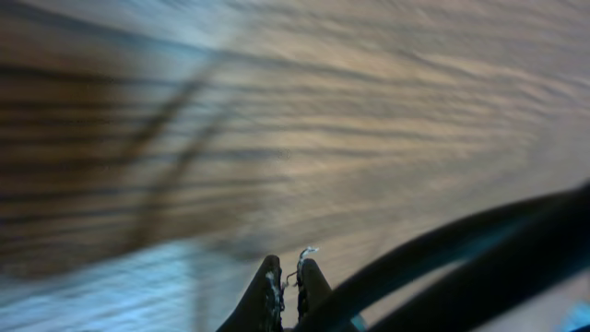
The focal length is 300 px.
i need the depth for the spot at x=370, y=69
Report lengths in centimeters. 12.2 cm
i need the depth for the spot at x=304, y=199
Report lengths in centimeters. 12.3 cm
i need the depth for the spot at x=146, y=201
Report lengths in centimeters. 8.9 cm
i need the depth for the spot at x=381, y=17
Report lengths in centimeters. 11.8 cm
i need the depth for the spot at x=195, y=107
Report lengths in centimeters. 8.9 cm
i need the depth for the spot at x=84, y=100
Report lengths in centimeters. 7.4 cm
How far is the spot at x=146, y=201 from the spot at x=304, y=199? Report lengths in centimeters. 5.9 cm
dist the spot at x=195, y=107 to the spot at x=370, y=69? Report lengths in centimeters. 7.2 cm
